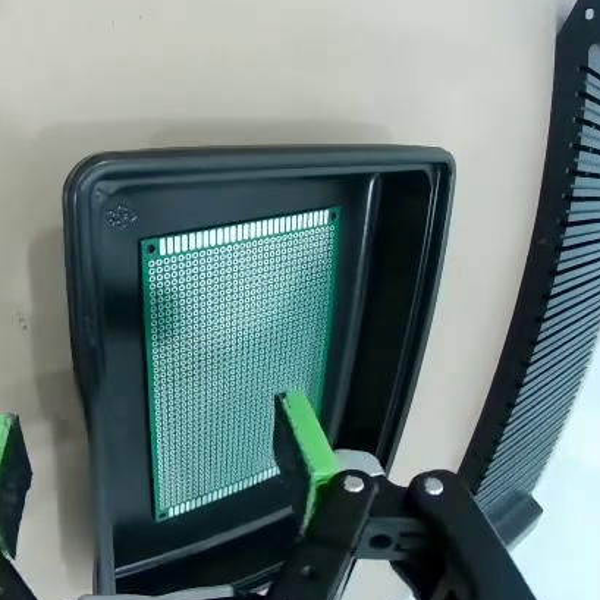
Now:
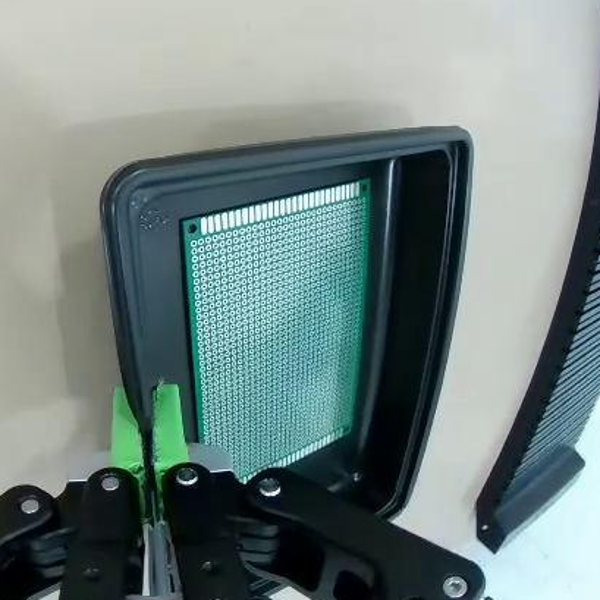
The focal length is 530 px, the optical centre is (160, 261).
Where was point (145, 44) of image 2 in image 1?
out of view
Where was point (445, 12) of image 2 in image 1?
[335, 31]
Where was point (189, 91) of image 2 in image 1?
out of view
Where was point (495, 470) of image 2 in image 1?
hidden
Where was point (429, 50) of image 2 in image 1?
[312, 78]
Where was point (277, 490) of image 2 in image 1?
on the gripper
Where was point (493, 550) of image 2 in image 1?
out of view
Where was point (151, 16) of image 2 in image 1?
out of view
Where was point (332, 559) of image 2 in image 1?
on the gripper
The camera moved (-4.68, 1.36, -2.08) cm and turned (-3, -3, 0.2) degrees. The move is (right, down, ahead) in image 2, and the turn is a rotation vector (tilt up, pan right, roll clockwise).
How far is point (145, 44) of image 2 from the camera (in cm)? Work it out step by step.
Same point in image 1: out of view, so can't triangulate
Depth by eye: about 13.7 cm
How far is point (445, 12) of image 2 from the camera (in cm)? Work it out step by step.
Same point in image 1: (335, 31)
Lens distortion: too large to triangulate
Depth by eye: about 17.5 cm
